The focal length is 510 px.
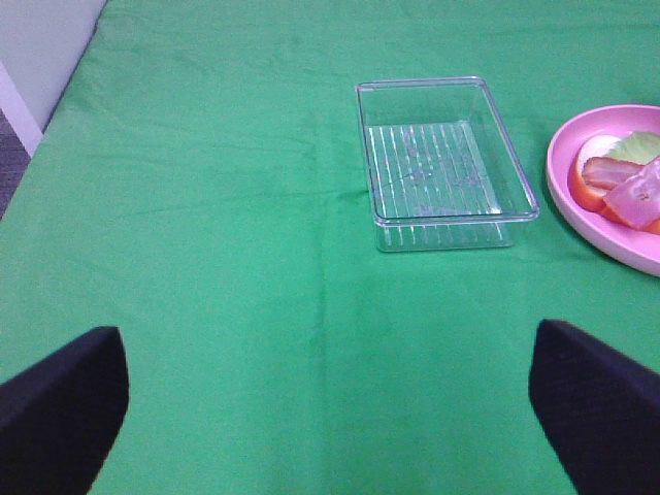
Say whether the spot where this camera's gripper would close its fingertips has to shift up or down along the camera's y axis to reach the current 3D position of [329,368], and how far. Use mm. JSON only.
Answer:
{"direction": "down", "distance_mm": 74}

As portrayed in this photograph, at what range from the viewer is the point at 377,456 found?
337 mm

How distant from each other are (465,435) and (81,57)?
607 millimetres

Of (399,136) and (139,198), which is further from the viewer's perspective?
(399,136)

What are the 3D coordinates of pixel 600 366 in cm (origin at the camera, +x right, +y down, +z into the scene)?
(5.0, 2.6, 9.5)

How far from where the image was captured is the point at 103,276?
0.43 meters

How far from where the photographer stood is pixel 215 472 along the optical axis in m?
0.33

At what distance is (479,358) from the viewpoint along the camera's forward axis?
0.38 metres

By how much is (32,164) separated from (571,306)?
0.52 m

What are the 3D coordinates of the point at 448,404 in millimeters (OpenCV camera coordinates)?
(84, 126, 358)

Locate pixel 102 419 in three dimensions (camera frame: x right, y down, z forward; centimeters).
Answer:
(-4.8, 4.1, 10.8)

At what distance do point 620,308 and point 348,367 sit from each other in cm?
22.2

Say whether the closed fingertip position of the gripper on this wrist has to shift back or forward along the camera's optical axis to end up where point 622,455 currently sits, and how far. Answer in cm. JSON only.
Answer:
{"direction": "back", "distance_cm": 3.2}

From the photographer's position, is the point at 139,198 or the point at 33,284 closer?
the point at 33,284

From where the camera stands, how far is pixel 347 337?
1.284ft

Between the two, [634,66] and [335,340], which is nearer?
[335,340]

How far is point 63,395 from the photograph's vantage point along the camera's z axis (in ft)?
0.31

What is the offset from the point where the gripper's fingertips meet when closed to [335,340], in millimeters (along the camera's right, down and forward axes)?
(6, 57, 269)

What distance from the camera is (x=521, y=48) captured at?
0.65m

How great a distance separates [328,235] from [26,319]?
0.823 feet

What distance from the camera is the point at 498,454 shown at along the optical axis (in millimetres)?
338

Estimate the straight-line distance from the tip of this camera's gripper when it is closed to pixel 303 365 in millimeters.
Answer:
268

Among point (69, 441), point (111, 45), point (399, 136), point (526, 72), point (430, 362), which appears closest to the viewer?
point (69, 441)

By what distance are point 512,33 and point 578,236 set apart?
34.2 centimetres

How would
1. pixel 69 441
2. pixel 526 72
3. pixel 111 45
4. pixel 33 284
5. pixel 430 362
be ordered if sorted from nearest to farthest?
pixel 69 441 < pixel 430 362 < pixel 33 284 < pixel 526 72 < pixel 111 45

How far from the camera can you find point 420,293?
0.42m

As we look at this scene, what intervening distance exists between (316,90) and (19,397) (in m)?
0.54
